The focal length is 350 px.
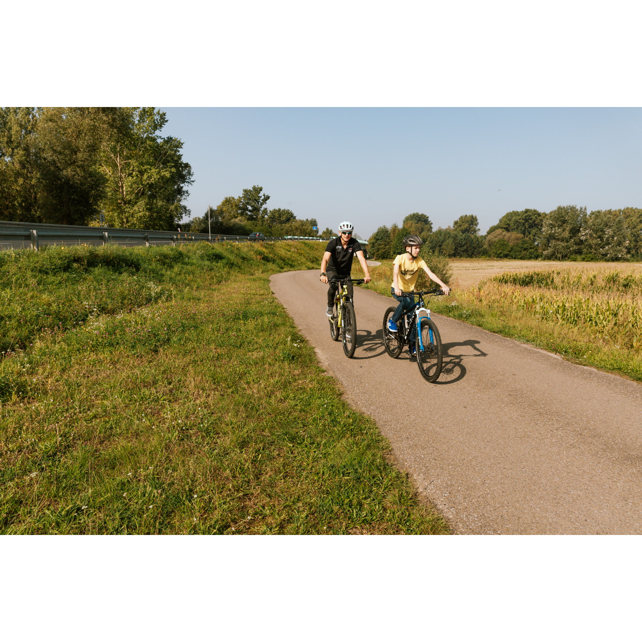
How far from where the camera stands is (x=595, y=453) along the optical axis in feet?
11.1

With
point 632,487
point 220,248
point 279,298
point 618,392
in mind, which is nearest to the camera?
point 632,487

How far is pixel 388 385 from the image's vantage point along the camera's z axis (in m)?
5.07

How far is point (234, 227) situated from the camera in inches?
2361

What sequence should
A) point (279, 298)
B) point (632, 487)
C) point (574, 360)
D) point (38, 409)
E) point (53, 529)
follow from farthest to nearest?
point (279, 298)
point (574, 360)
point (38, 409)
point (632, 487)
point (53, 529)

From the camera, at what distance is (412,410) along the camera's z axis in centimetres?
429

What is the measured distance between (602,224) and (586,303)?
75.3 metres

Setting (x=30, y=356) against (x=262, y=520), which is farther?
(x=30, y=356)

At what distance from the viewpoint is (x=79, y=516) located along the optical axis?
2549 mm

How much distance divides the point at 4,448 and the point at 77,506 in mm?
1358

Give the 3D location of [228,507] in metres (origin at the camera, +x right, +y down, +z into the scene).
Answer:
(-0.70, 1.41, 2.64)

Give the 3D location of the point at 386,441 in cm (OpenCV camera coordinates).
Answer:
(68, 124, 360)

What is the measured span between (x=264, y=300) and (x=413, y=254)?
7165 millimetres

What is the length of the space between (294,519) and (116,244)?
16.0 metres

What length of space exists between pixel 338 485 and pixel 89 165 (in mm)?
38977

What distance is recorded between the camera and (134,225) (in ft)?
94.5

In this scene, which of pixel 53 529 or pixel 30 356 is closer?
pixel 53 529

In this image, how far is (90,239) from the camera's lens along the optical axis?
1471 cm

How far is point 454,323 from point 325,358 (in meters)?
4.74

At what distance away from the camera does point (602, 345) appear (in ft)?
22.2

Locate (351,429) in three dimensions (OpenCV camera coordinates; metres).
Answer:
(0.33, 1.17, 3.75)

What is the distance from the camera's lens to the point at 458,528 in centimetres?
249

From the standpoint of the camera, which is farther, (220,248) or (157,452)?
(220,248)
